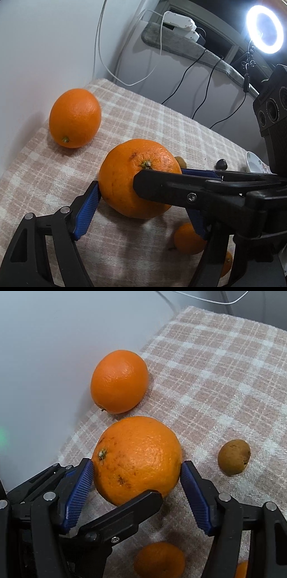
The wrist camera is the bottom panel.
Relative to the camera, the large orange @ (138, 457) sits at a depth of 102 mm.
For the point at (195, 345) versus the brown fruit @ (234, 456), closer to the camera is the brown fruit @ (234, 456).
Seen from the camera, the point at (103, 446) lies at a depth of 116 mm.
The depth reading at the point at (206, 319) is 197 mm.
